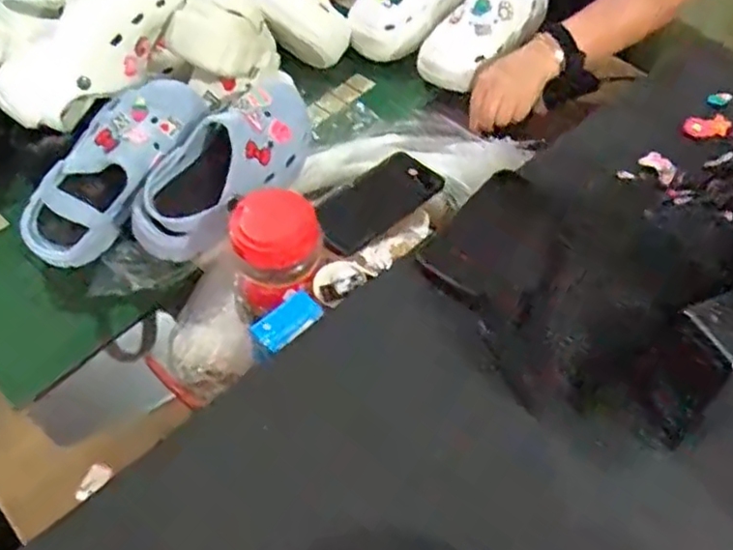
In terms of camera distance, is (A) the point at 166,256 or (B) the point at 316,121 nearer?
(A) the point at 166,256

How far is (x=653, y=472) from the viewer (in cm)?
57.6

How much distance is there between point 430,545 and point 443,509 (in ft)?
0.099

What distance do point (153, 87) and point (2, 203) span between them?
1.018 feet

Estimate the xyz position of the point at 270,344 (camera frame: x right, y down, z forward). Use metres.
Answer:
(-0.087, 0.063, 0.633)

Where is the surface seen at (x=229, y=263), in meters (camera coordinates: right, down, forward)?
(-0.155, -0.013, 0.787)

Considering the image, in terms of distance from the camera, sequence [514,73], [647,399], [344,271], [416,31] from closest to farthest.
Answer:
[647,399], [344,271], [514,73], [416,31]

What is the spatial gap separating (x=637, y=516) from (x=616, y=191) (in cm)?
30.7

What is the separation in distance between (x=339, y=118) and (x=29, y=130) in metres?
0.389

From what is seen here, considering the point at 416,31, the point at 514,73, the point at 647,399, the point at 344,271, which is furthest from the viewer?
the point at 416,31

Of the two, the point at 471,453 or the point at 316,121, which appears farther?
the point at 316,121

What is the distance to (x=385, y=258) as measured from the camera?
2.369 ft

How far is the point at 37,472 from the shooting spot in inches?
28.56

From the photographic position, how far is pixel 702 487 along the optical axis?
55.8 cm

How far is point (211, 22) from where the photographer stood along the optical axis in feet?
2.603

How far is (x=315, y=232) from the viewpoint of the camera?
679 mm

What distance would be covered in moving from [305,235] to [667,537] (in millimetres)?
391

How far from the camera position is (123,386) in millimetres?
741

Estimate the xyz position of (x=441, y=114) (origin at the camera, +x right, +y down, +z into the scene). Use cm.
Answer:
(10.0, -21.5, 93.9)

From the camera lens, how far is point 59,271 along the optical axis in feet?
2.706

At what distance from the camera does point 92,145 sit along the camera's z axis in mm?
753

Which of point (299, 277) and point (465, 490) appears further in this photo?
point (299, 277)

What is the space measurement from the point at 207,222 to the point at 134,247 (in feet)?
0.322
